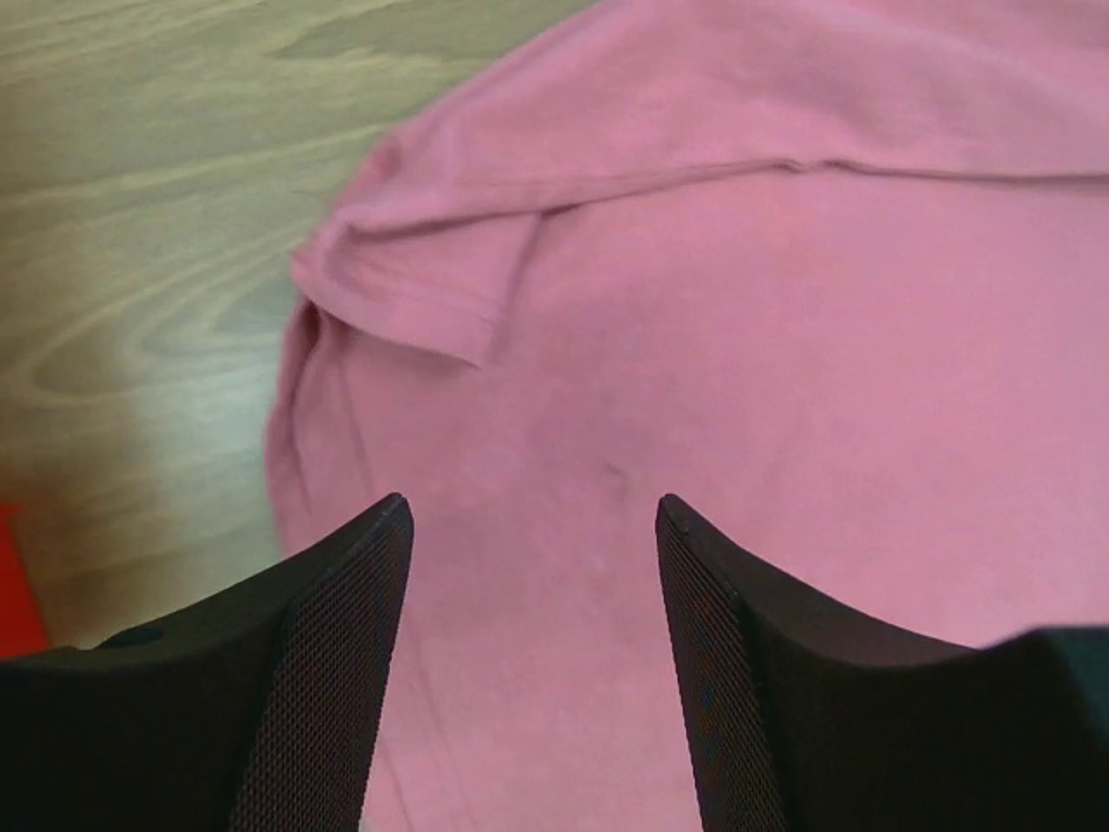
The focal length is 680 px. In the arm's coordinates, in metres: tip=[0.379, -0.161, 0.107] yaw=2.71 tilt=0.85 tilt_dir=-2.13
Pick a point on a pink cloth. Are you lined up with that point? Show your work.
Pink cloth: at (765, 260)
Spot straight below the gripper: (504, 470)
Gap right in the image ≈ 0.093 m
Gap up in the image ≈ 0.074 m
Image right, in the arm's axes = (cos(yaw), sin(yaw)) = (cos(2.71), sin(2.71)) = (-0.908, 0.418)
Image up, in the arm's axes = (-sin(yaw), cos(yaw)) = (-0.418, -0.908)
Move = gap right × image right + gap up × image up = 0.093 × (-0.908, 0.418) + 0.074 × (-0.418, -0.908) = (-0.115, -0.028) m
New position = tip + move = (0.379, -0.161) + (-0.115, -0.028) = (0.264, -0.189) m
Distance to move = √((-0.115)² + (-0.028)²) = 0.118 m
Lined up (within 0.02 m)? 0.118 ≥ 0.02, so no
